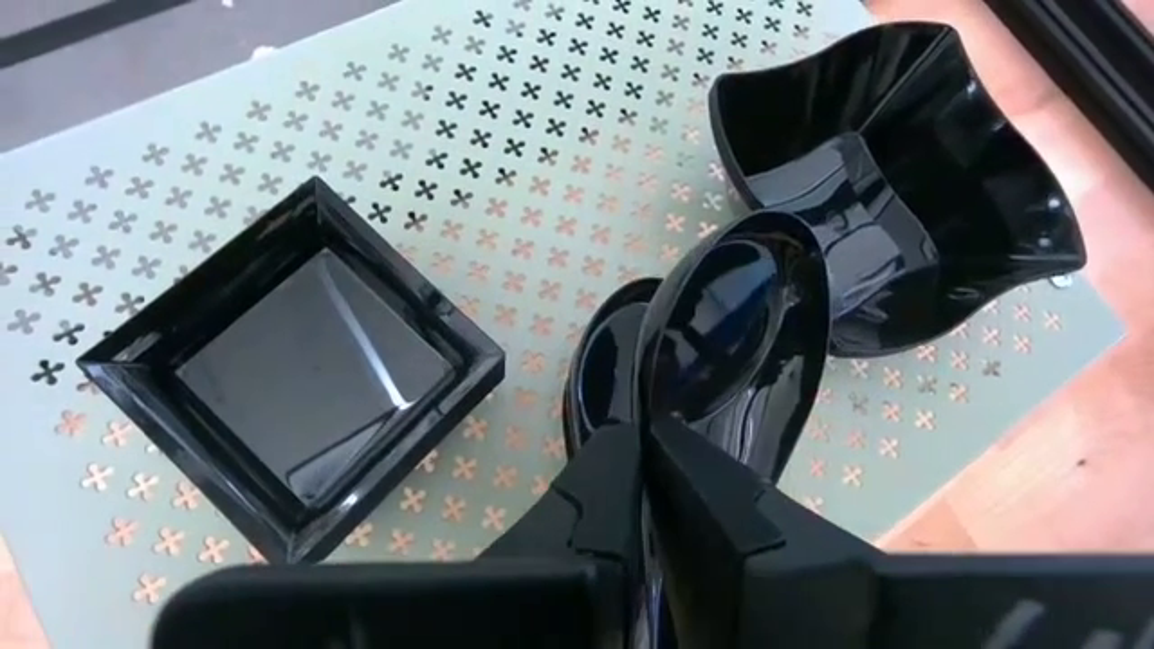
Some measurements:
Taking max over x of the image's centre point and the black square plate at column 291, row 406, which would be picked, the centre or the object?
[1] the centre
[2] the object
Answer:
[1] the centre
Which vertical line of a 3x3 composition grid lies farther from the pale green perforated stand at column 219, row 217: right or left?
[1] right
[2] left
Answer:
[1] right
Swinging the camera left or right would put the black square plate at column 291, row 406 farther from the centre of view. Which is it?
[1] left
[2] right
Answer:
[2] right
